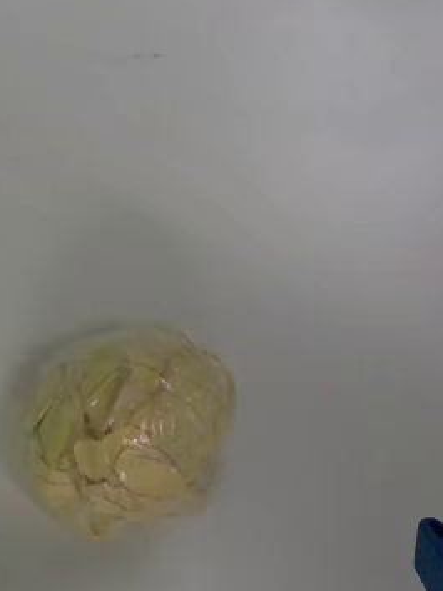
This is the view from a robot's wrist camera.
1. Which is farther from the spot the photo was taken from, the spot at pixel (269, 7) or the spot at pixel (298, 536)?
The spot at pixel (269, 7)
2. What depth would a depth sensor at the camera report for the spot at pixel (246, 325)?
0.264 m
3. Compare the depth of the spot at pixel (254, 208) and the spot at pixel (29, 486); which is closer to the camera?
The spot at pixel (29, 486)
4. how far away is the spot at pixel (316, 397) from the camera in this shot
0.266 m
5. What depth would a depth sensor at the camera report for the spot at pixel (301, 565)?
0.244 m
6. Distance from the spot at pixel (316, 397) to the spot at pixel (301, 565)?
0.065 m
